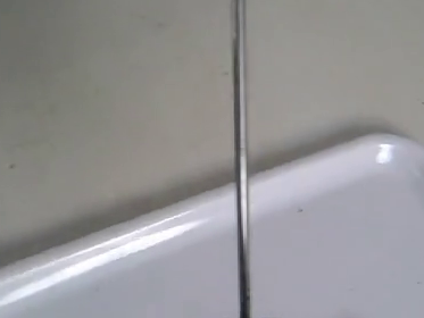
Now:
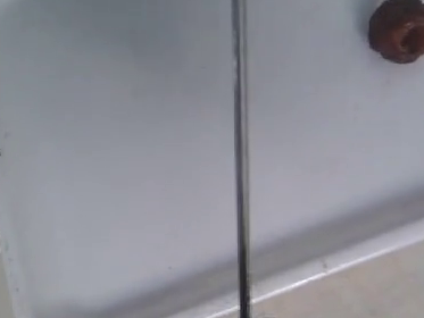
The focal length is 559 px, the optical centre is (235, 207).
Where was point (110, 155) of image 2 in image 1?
out of view
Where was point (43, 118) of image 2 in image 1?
out of view
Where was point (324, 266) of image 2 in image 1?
out of view
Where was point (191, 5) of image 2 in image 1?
out of view
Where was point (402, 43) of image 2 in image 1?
out of view
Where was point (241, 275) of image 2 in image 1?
out of view
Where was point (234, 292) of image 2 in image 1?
out of view
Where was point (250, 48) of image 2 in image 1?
out of view
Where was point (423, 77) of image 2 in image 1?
out of view
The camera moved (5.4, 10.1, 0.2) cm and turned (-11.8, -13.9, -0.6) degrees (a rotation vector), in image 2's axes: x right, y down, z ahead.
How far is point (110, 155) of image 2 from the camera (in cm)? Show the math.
In image 1: out of view, so can't triangulate
Depth by eye ≈ 23.6 cm
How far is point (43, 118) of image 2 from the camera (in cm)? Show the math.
In image 1: out of view, so can't triangulate
Depth by eye ≈ 24.7 cm
